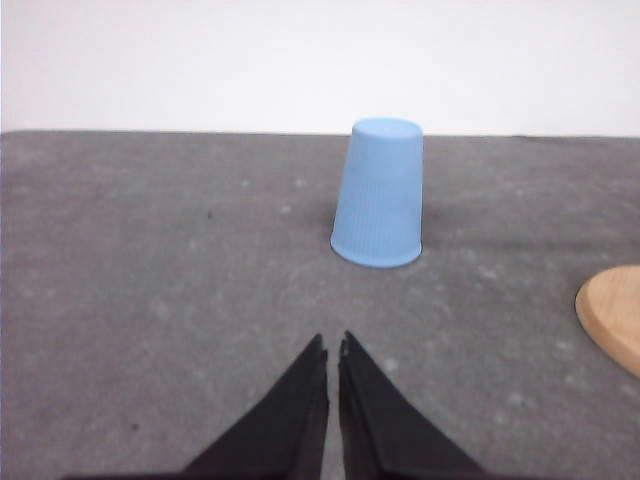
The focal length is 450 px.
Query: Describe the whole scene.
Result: A blue ribbed cup stands upside down near the back of a dark, speckled surface, with a plain pale wall behind it. Part of a light brown, rounded object that looks like a wooden board shows at the right edge. Two dark gripper fingers reach in from the bottom.
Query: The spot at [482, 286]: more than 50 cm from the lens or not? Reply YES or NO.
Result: NO.
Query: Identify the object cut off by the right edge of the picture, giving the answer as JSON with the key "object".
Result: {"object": "light brown rounded board"}
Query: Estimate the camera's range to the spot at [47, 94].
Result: 66.1 cm.
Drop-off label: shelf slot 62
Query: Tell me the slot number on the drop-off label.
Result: The drop-off label gives slot number 62.
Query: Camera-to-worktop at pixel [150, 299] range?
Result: 34.4 cm.
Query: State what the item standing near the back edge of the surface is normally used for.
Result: Holding drinks
